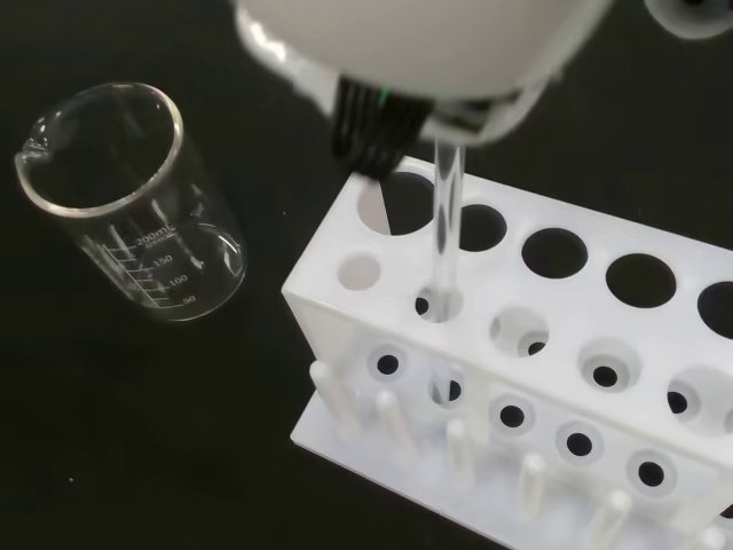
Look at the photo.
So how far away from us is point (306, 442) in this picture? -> roughly 30.9 centimeters
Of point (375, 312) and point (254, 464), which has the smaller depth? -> point (375, 312)
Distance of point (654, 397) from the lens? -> roughly 21.1 centimeters
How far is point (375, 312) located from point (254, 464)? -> roughly 11.4 centimeters
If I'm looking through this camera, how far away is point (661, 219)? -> roughly 34.5 centimeters
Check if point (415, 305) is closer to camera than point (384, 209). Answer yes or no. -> yes
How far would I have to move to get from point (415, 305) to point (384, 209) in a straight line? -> roughly 8.2 centimeters
